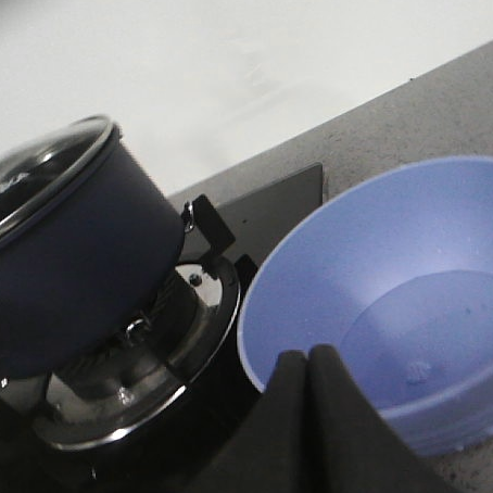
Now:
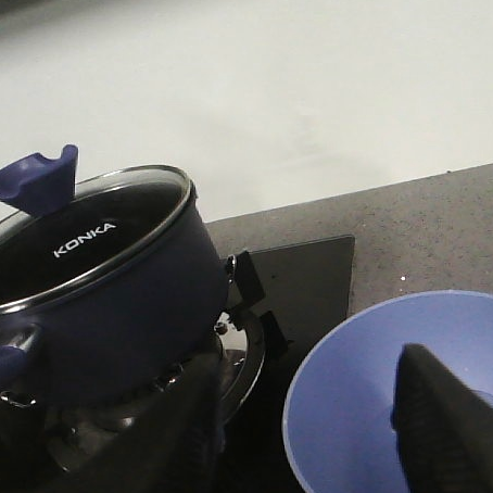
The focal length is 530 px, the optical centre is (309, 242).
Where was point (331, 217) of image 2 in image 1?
[298, 153]
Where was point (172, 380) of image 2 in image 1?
[137, 332]
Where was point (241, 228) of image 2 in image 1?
[211, 187]
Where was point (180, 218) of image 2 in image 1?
[102, 157]
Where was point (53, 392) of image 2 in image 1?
[12, 367]
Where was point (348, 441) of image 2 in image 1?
hidden
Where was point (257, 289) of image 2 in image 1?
[225, 234]
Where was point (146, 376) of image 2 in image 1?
[105, 331]
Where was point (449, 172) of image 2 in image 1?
[411, 79]
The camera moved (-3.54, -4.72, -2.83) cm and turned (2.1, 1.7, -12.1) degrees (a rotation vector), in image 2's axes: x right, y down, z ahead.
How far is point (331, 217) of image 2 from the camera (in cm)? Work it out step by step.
Same point in image 1: (298, 153)
Lens distortion: small
Without the rotation = (298, 153) rotated by (-2.1, -1.7, 12.1) degrees = (299, 171)
Parallax in y = 171 − 217 = -46 px
Pixels from centre = 171 − 242 = -71 px
Depth = (focal length × move down − pixels from centre × move ahead) / parallax = (530 × (-4.72) − (-71) × (-2.83)) / (-46) = (-2501.6 − 200.93) / (-46) = -2702.53 / (-46) = 58.8 cm
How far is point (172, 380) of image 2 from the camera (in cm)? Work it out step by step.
Same point in image 1: (137, 332)
Lens distortion: small
Without the rotation = (137, 332) rotated by (-2.1, -1.7, 12.1) degrees = (101, 313)
Parallax in x = 101 − 172 = -71 px
Pixels from centre = 101 − 309 = -208 px
Depth = (focal length × move right − pixels from centre × move ahead) / parallax = (530 × (-3.54) − (-208) × (-2.83)) / (-71) = (-1876.2 − 588.64) / (-71) = -2464.84 / (-71) = 34.7 cm
